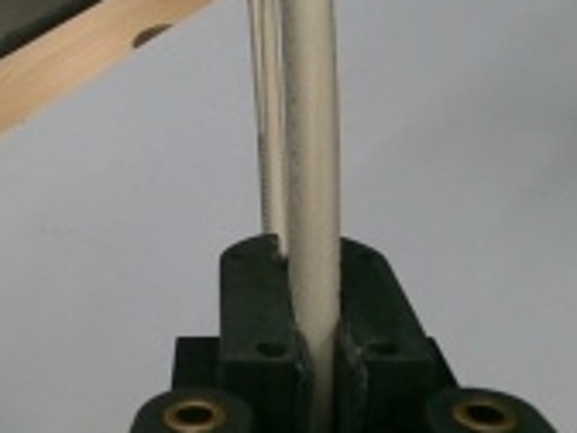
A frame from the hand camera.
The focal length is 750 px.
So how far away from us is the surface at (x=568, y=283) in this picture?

41.2 cm

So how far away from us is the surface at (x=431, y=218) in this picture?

44.2 cm

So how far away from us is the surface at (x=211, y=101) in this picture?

51.0 cm

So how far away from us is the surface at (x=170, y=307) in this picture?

39.3 cm

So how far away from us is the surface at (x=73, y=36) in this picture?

59.1 cm

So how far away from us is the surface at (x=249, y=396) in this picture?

7.9 cm

